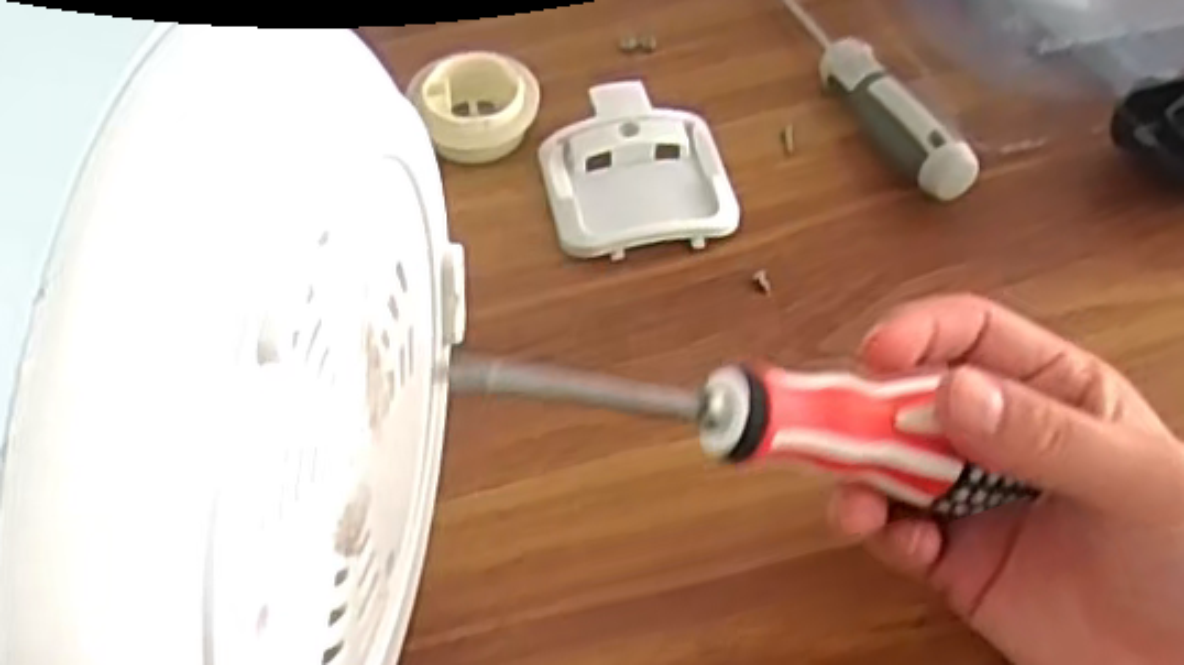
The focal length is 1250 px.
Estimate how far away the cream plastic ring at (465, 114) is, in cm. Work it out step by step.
Edges: (406, 95), (540, 95)
True size ≈ 5.6 cm
Apparent size = 540 − 406 = 134 px
Depth = focal length × true size ÷ apparent size = 1250 × 5.6 ÷ 134 = 52.2 cm
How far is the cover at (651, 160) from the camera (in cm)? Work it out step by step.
Edges: (541, 173), (728, 173)
True size ≈ 7.5 cm
Apparent size = 728 − 541 = 187 px
Depth = focal length × true size ÷ apparent size = 1250 × 7.5 ÷ 187 = 50.1 cm
